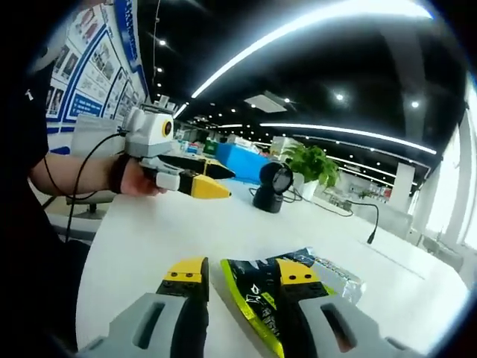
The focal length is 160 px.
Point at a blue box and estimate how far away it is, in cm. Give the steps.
Position in the image: (246, 163)
Endpoints: (235, 173), (245, 149)
Size in pixels = sqrt((245 - 235)**2 + (173 - 149)**2) = 26 px
Actual size ~ 11.9 cm
Distance from the camera = focal length * actual size / size in pixels = 160 * 11.9 / 26 = 73.2 cm
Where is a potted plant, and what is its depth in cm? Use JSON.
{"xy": [310, 162], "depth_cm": 80.8}
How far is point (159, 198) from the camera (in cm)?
27.3
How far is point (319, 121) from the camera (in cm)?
394.6
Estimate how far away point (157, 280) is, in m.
0.10
